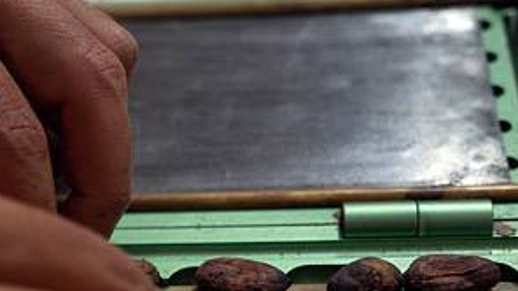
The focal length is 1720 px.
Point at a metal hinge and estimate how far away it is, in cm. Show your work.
Position in the image: (419, 220)
Edges: (340, 221), (494, 218)
Apparent size = √((494 - 340)² + (221 - 218)²) = 154 px
Real size ≈ 3.6 cm
Distance = focal length × real size / apparent size = 1720 × 3.6 / 154 = 40.2 cm
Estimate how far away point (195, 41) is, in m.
0.479
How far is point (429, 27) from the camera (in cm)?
47.3
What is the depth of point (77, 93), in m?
0.377
